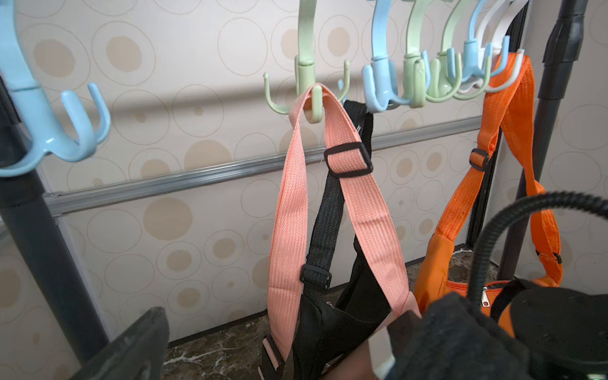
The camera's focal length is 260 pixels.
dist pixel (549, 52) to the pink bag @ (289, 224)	39cm.
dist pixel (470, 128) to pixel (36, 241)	98cm.
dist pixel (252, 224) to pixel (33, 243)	53cm.
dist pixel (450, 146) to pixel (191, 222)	80cm.
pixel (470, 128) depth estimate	82cm.
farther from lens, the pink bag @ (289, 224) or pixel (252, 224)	Pixel (252, 224).
